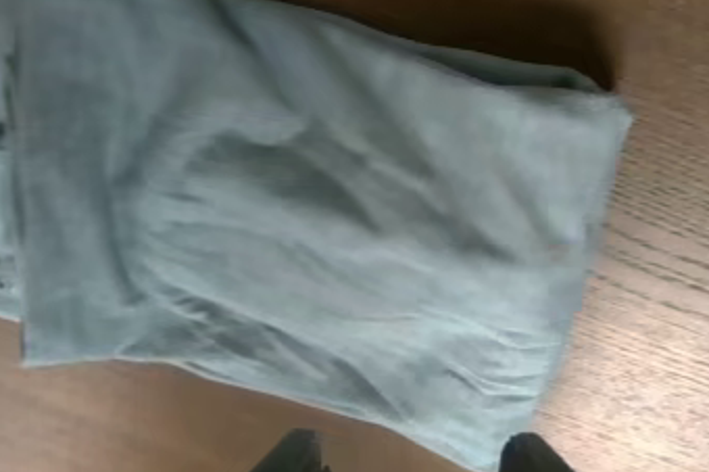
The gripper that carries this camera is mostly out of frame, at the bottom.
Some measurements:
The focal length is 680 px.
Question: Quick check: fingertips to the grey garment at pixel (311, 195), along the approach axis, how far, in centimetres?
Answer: 14.6

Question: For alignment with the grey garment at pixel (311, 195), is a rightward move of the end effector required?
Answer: no

